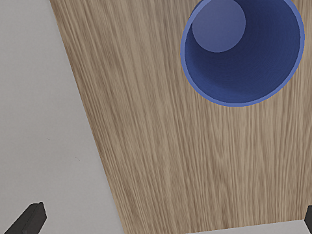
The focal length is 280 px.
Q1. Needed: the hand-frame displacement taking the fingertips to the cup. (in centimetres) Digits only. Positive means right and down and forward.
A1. [+6.4, -1.9, +19.6]

